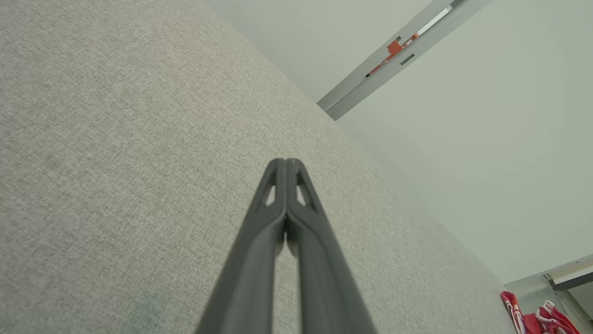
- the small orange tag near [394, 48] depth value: 68 centimeters.
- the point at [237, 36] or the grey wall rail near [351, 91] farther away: The grey wall rail near [351, 91].
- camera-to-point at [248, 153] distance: 26 centimeters.
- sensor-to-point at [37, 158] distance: 14 centimeters.
